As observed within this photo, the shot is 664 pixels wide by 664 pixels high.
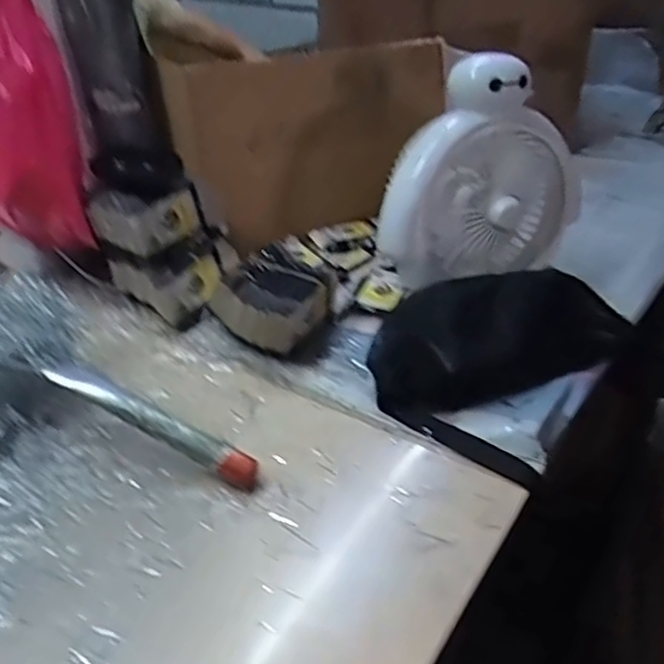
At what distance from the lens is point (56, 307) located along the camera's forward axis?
2.128ft

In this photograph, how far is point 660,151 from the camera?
1.188 m

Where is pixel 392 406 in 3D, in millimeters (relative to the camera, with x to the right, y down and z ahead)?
(58, 72, 642)

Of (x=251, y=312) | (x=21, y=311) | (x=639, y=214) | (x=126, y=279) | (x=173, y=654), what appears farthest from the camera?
(x=639, y=214)

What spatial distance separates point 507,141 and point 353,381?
1.040ft

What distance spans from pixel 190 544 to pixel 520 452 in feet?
0.968

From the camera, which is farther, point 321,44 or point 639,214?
point 321,44

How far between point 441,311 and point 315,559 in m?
0.269

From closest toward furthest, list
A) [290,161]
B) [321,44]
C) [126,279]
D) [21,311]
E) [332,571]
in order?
[332,571] < [21,311] < [126,279] < [290,161] < [321,44]

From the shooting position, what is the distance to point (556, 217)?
817mm

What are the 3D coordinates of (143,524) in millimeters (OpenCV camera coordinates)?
(-153, 156, 542)

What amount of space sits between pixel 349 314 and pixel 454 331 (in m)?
0.179

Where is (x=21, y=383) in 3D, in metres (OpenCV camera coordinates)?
(-0.280, 0.047, 0.603)

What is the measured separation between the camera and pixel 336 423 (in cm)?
64.2

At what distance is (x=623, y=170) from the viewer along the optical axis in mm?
1117

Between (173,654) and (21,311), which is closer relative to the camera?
(173,654)

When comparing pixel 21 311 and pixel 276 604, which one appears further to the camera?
pixel 21 311

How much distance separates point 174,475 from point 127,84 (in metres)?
0.467

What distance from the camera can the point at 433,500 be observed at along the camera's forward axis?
0.561m

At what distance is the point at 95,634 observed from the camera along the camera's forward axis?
466 millimetres

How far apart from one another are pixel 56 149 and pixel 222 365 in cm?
30.2

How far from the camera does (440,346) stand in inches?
25.42

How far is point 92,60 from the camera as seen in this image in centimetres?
74.5
